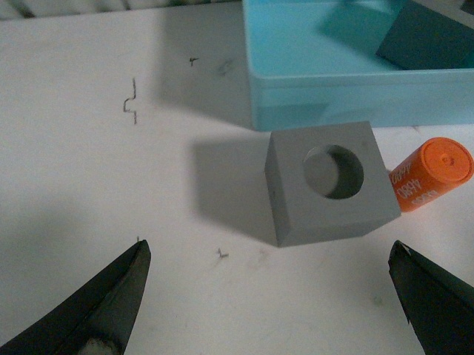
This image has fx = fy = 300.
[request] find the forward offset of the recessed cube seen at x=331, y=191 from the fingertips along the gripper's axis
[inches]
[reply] Around 5.4 inches to go.
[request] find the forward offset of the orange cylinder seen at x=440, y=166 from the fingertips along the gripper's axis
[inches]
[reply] Around 5.7 inches to go.
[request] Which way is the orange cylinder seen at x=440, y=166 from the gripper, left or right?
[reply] That's right.
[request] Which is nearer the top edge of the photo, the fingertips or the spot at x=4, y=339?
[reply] The fingertips are closer to the top edge than the spot at x=4, y=339.
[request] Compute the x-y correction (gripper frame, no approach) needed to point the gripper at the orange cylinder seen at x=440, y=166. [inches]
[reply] You'd move 6.4 inches to the right and 1.7 inches down.
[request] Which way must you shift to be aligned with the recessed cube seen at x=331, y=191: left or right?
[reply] Should be right.
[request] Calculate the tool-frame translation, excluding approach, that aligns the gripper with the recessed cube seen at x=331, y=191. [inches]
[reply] In the gripper's own frame, pointing the fingers straight at the recessed cube seen at x=331, y=191 calls for a shift of 2.8 inches to the right and 2.5 inches down.
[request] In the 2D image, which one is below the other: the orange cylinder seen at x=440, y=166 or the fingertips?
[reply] In the 2D image, the fingertips are below the orange cylinder seen at x=440, y=166.
